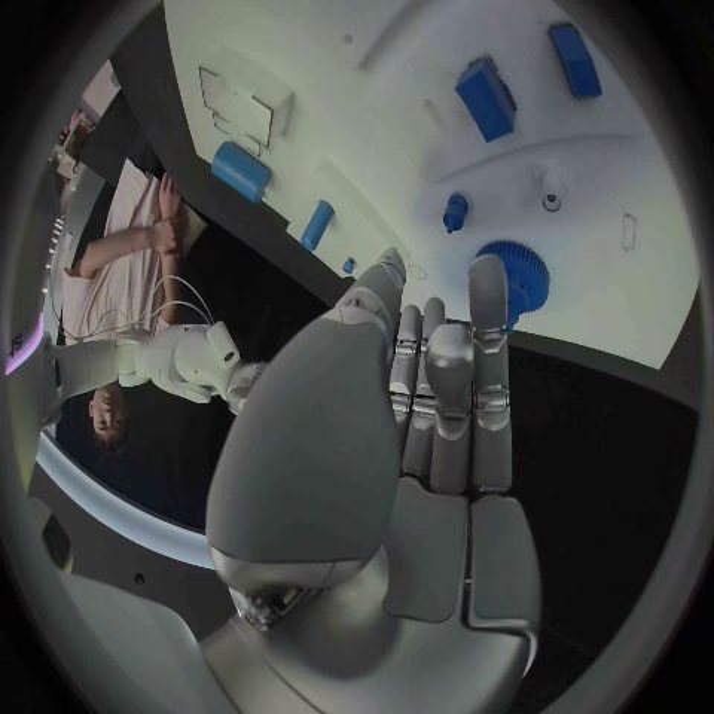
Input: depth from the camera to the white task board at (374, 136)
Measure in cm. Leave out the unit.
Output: 9.8
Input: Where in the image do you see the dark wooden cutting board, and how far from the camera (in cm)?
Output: not in this picture
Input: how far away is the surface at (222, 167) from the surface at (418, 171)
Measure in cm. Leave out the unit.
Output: 18.9
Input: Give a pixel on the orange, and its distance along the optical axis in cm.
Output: orange not found
